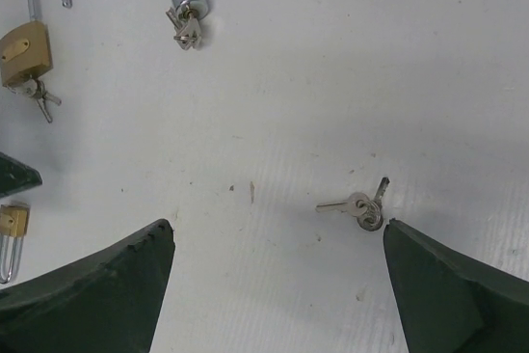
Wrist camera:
<question>Would shifting the gripper to the left, as the camera sees it, shrink its sideways misalignment with the brass padlock at pixel <25, 60>?</question>
<answer>Yes</answer>
<question>Someone directly in front of the camera, looking back at it, wants to face the key at pixel <355, 205>. Should they turn right or left?</question>
<answer>Left</answer>
<question>If a banner gradually covered the image from the top down, which of the brass padlock at pixel <25, 60> or the key at pixel <355, 205> would be hidden first?</question>
<answer>The brass padlock</answer>
<question>A bar sliding in from the right side of the image would reach which one last, the brass padlock at pixel <25, 60> or the key at pixel <355, 205>?</question>
<answer>The brass padlock</answer>
